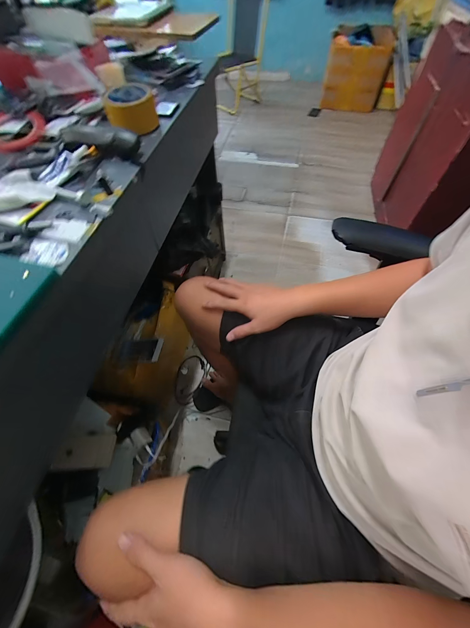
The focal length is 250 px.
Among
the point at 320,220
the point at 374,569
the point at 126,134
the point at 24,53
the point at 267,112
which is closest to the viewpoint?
the point at 374,569

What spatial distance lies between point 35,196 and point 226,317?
36.6 centimetres

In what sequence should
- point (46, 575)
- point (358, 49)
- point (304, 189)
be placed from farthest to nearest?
1. point (358, 49)
2. point (304, 189)
3. point (46, 575)

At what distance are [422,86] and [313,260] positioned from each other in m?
0.90

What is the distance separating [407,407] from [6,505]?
0.83 metres

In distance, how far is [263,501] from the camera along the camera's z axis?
13.83 inches

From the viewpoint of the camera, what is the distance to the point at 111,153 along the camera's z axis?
437mm

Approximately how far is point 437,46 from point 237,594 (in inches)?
68.81

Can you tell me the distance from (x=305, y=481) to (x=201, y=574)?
0.17 metres

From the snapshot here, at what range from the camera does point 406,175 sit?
1114mm

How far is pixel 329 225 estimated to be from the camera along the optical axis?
4.511ft

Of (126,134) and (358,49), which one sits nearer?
(126,134)

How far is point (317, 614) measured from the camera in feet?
0.86

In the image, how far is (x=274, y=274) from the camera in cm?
124.8

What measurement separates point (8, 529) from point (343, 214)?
1.80m

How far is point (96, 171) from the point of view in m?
0.42

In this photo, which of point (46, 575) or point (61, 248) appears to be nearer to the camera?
point (61, 248)

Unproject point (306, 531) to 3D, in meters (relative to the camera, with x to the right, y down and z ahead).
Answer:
(0.096, 0.290, 0.329)

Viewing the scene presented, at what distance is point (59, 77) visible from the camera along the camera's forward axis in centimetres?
50.5

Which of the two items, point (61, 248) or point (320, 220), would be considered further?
point (320, 220)

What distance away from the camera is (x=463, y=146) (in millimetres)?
760

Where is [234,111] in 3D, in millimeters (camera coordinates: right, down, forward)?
(-2, -1857, 2256)

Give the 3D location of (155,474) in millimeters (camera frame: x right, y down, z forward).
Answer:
(-248, 502, 771)
